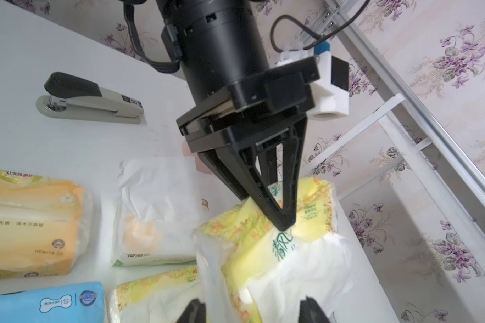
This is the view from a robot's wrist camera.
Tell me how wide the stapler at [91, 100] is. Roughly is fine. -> The true width of the stapler at [91, 100] is 6cm.
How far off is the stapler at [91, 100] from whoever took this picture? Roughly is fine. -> The depth at the stapler at [91, 100] is 38cm.
